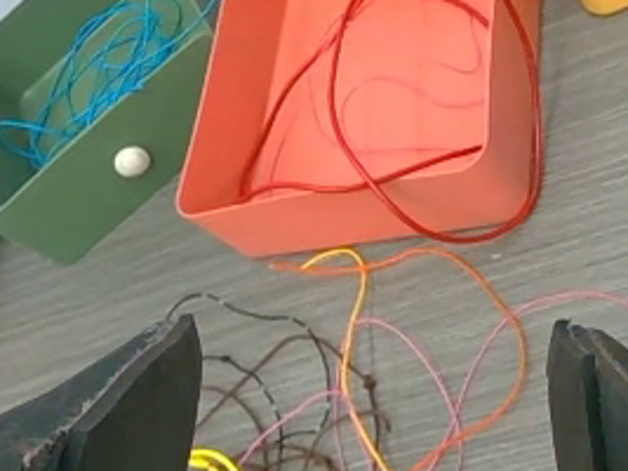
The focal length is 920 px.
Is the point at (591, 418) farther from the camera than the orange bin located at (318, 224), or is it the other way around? the orange bin located at (318, 224)
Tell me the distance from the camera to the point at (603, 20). approx. 474 mm
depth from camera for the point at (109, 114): approx. 557 mm
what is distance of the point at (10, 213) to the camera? approx. 573 mm
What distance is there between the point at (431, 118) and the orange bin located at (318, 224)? approx. 91 mm
